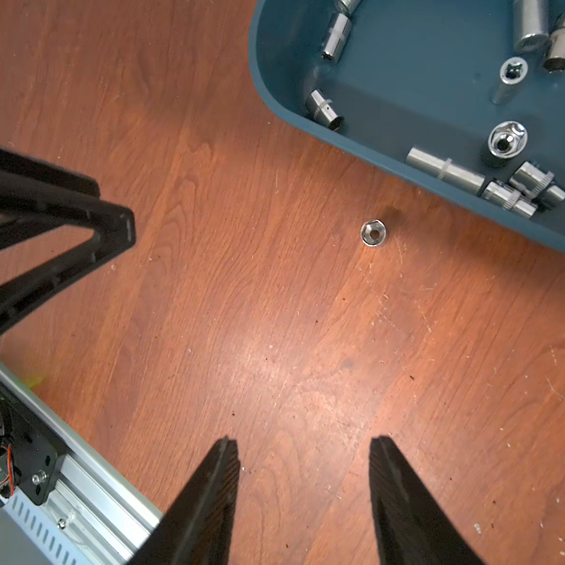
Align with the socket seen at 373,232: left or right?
right
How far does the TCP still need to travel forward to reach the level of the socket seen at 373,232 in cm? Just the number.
15.1
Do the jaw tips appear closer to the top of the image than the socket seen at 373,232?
no
